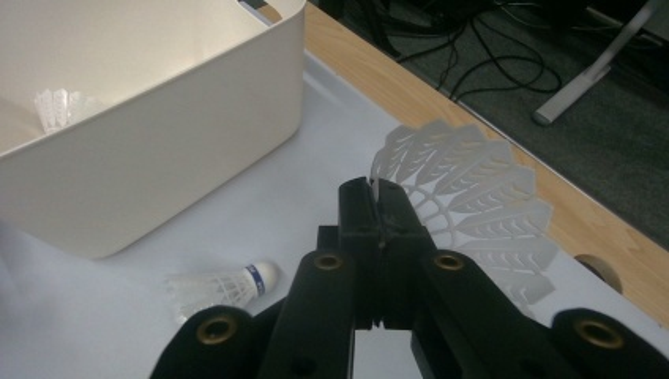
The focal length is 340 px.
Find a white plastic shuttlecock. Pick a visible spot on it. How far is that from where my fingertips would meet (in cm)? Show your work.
Where the fingertips would meet: at (360, 215), depth ≈ 11.2 cm
White plastic shuttlecock: at (201, 291), depth ≈ 23.3 cm
Ahead = object depth - fingertip depth = 23.3 - 11.2 = 12.1 cm
Right of the fingertips ≈ -9.9 cm
Down from the fingertips ≈ 6.1 cm
Total distance = √(ahead² + right² + down²) = √(12.1² + (-9.9)² + 6.1²) = 16.8 cm
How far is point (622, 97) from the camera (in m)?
1.398
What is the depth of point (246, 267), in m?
0.272
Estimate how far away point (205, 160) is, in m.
0.279
